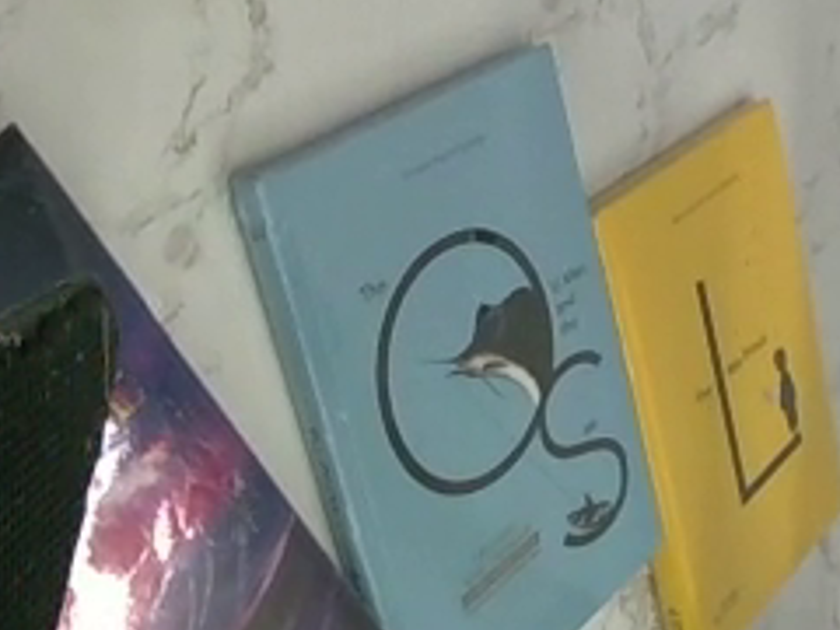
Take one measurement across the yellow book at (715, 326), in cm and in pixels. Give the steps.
Real size: about 21.7 cm
Opposite edges: (685, 143), (762, 606)
Size in pixels = sqrt((762 - 685)^2 + (606 - 143)^2) = 469 px
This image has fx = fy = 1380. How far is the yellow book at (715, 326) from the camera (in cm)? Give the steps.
Depth = focal length * real size / size in pixels = 1380 * 21.7 / 469 = 63.9 cm
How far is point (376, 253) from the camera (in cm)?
44.2
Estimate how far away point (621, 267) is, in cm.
54.3
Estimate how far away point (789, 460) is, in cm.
64.1
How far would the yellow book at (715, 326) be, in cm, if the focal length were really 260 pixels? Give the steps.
Depth = focal length * real size / size in pixels = 260 * 21.7 / 469 = 12.0 cm
